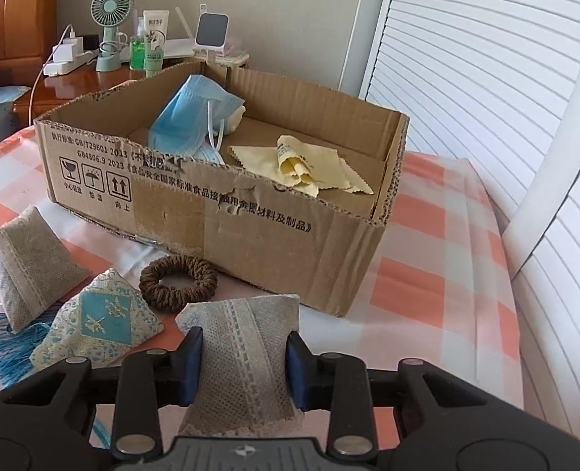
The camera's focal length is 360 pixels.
[INFO] lens-to-pixel <278, 336> distance: 12.8 cm
[INFO] Distance (pixel <355, 239>, pixel <85, 271>): 16.7 cm
[INFO] pixel <85, 271> depth: 21.0 cm
[INFO] pixel <101, 356> distance to camera: 15.9 cm
[INFO] depth to pixel <355, 239>: 18.8 cm
[INFO] sensor-to-pixel <398, 219> distance: 33.2 cm
[INFO] depth of pixel <479, 365>: 21.7 cm
